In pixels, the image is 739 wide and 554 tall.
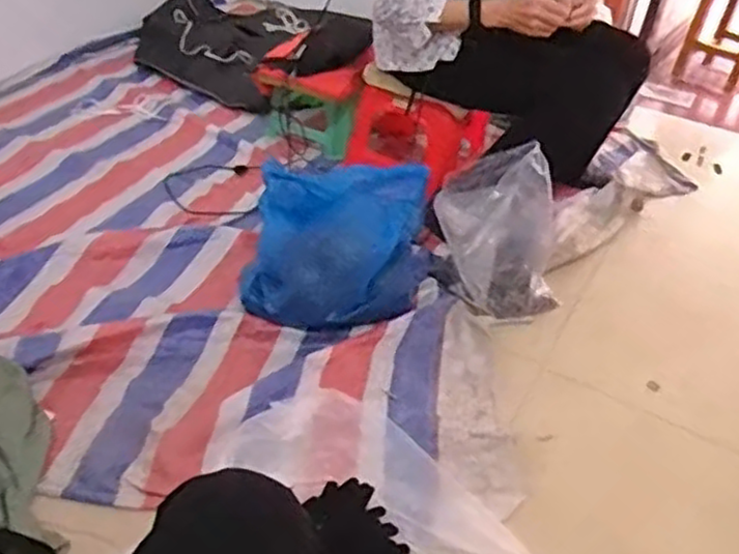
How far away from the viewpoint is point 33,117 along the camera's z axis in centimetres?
230.1

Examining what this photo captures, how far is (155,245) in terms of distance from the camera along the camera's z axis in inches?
63.65

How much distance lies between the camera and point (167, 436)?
1201mm

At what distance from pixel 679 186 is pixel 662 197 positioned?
0.399 feet

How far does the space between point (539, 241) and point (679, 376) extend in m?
0.38

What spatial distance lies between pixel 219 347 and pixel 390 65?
75.1 cm

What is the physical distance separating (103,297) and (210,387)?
0.34 metres

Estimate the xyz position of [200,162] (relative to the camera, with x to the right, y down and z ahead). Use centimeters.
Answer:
(-48.3, -32.9, 211.4)

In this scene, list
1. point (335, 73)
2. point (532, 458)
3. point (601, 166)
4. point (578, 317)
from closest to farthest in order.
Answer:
point (532, 458), point (578, 317), point (335, 73), point (601, 166)

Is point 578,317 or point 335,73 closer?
point 578,317

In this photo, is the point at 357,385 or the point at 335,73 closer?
the point at 357,385

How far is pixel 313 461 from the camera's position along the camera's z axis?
1168 millimetres

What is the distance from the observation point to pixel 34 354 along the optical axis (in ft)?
4.31

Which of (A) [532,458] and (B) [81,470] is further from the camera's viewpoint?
(A) [532,458]

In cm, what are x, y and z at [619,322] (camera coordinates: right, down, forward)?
(51.9, 9.3, 159.8)

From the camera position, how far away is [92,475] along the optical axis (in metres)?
1.14

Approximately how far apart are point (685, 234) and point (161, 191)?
4.407 ft

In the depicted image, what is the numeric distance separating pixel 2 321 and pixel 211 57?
4.870 ft

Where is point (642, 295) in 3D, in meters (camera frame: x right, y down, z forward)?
(0.593, 0.039, 1.673)

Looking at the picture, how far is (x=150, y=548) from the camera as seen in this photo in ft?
1.84

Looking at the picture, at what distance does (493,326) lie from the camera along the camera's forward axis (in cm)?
149.6

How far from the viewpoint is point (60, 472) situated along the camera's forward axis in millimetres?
1145

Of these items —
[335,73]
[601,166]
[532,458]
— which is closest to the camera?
[532,458]
